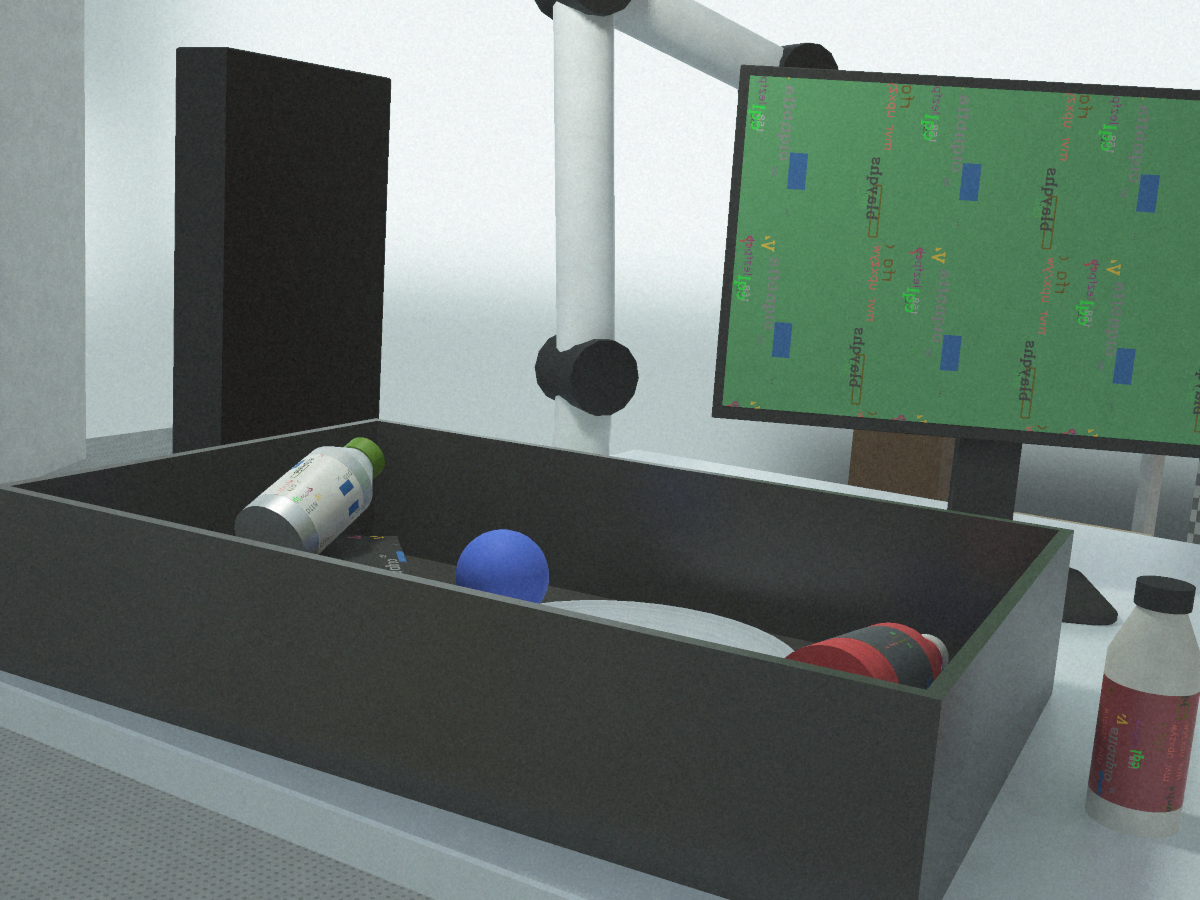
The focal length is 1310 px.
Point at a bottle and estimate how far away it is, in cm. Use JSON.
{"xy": [1147, 714], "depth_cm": 70.2}
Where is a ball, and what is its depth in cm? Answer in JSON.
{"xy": [504, 566], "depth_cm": 90.5}
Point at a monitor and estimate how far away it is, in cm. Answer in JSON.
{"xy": [966, 269], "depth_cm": 114.5}
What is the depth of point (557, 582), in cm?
109.9
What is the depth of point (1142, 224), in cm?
112.1
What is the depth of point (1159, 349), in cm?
113.7
